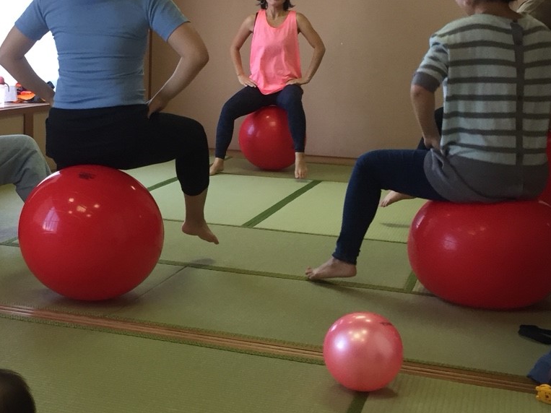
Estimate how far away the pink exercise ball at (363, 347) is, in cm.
213.5
